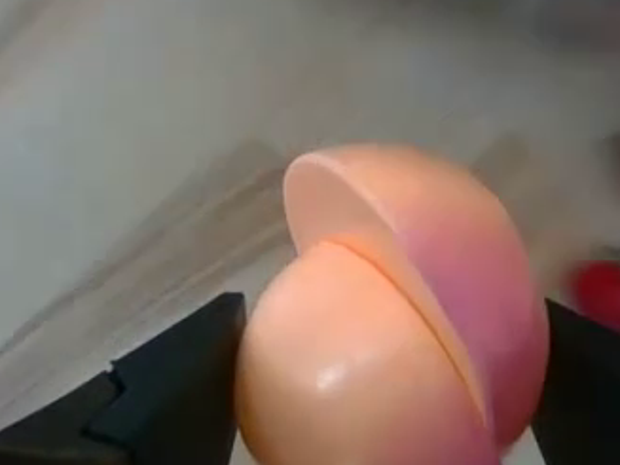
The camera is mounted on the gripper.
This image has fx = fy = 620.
In camera coordinates, the point at x=535, y=92 has a depth of 15 centimetres.
From where the picture was taken, the point at x=10, y=344 is about 17 centimetres away.
For the point at x=29, y=205 versus the point at x=319, y=369, the deeper object is the point at x=29, y=205.
From where the picture was taken, the point at x=266, y=74 is about 15 centimetres away.
The point at x=418, y=21 lies at roughly 15 centimetres from the camera.
The point at x=237, y=205 is at a depth of 16 centimetres.
The point at x=319, y=369 and the point at x=266, y=74 are 9 centimetres apart.
